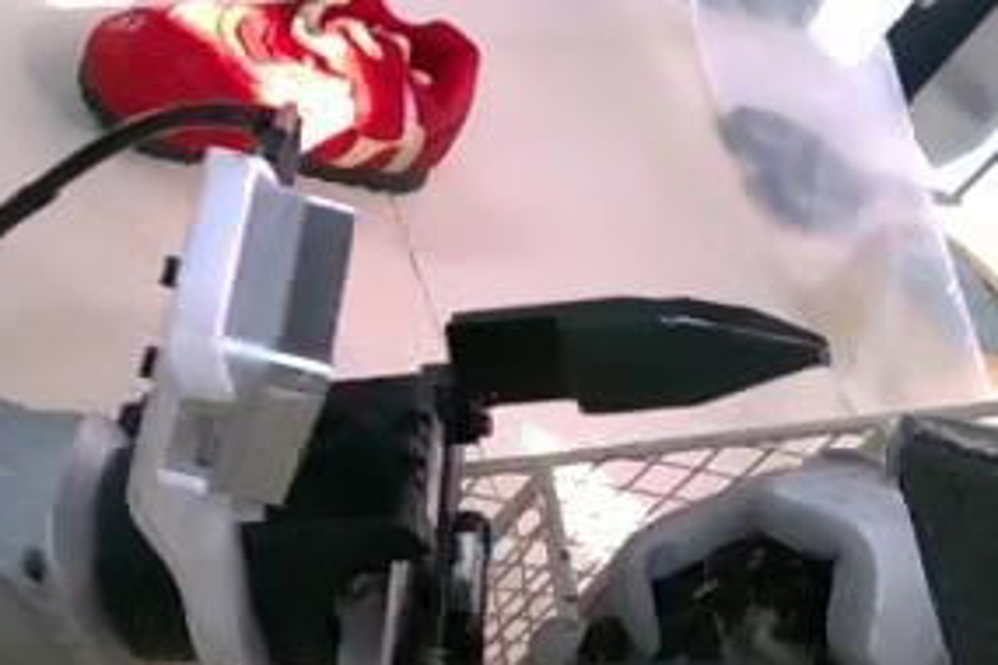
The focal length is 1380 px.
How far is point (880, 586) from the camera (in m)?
0.235
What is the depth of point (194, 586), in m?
0.246
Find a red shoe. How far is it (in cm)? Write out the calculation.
Pixel: (379, 85)
Edge pixels: (103, 22), (466, 114)
Span in pixels = √((466 − 103)² + (114 − 22)²) = 374 px
Actual span ≈ 15.7 cm
Distance from the camera = focal length × actual span / span in pixels = 1380 × 15.7 / 374 = 57.9 cm
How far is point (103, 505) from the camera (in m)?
0.270
